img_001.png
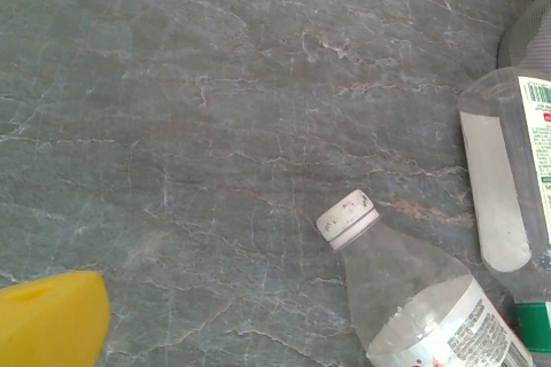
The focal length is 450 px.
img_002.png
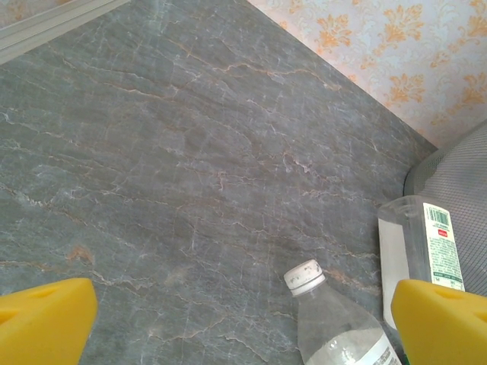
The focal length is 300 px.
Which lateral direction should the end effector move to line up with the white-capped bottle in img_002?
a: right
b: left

a

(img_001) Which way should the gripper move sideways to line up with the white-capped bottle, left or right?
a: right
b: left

a

